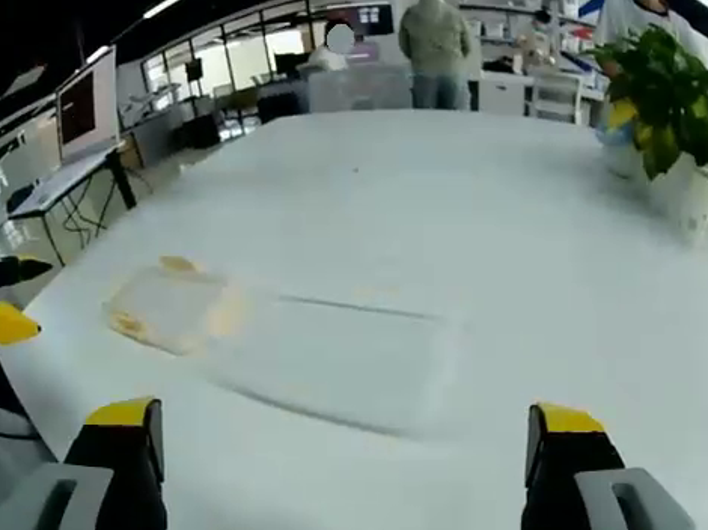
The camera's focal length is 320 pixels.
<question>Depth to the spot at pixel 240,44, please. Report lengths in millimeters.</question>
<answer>Around 3945 mm.</answer>
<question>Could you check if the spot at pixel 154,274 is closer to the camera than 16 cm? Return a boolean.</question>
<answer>False</answer>
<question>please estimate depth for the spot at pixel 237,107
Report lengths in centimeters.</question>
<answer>Around 423.3 cm.</answer>
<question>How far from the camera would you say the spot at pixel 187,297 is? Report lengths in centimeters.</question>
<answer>Around 32.6 cm.</answer>
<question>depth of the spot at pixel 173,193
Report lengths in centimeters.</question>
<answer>Around 62.7 cm.</answer>
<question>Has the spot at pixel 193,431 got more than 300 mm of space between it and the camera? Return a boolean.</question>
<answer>False</answer>
